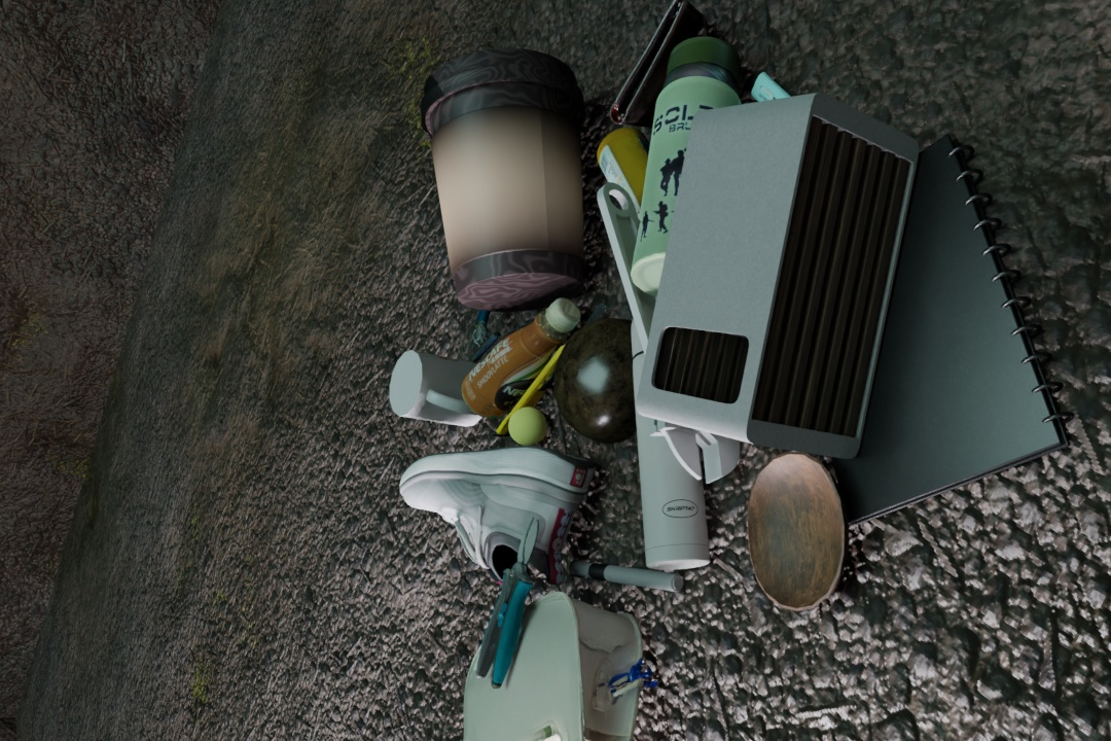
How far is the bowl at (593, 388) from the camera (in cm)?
89.4
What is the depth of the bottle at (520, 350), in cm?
99.1
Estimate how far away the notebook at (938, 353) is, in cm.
66.1
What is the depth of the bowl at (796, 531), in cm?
69.2
